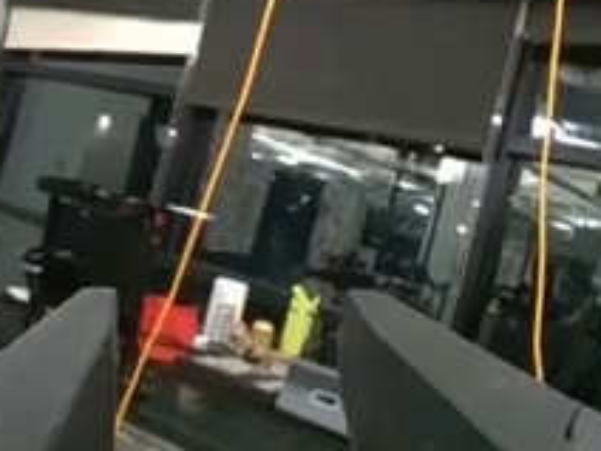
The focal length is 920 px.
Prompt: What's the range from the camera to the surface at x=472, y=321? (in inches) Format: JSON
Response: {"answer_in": 116.7}

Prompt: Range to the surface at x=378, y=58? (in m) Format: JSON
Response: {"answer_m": 3.113}

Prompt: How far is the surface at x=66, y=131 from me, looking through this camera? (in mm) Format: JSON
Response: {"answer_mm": 3784}

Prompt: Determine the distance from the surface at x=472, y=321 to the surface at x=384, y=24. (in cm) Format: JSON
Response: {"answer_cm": 100.5}

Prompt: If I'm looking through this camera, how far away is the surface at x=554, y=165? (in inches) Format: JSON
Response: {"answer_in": 114.2}

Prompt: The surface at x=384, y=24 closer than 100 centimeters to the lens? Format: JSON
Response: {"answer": false}

